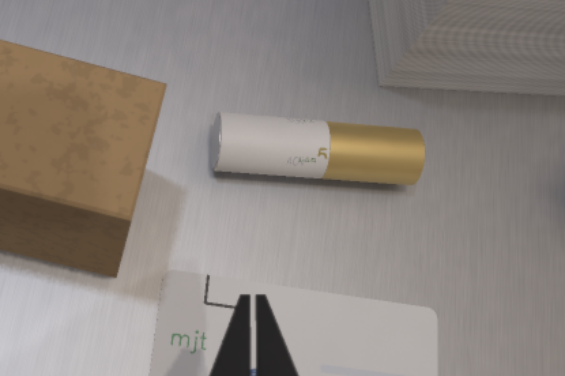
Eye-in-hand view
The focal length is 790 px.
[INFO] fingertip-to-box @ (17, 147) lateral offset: Left: 5.4 cm.
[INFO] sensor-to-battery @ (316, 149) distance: 23.9 cm.
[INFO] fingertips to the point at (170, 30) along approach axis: 11.3 cm.
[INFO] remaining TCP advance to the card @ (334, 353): 5.7 cm.
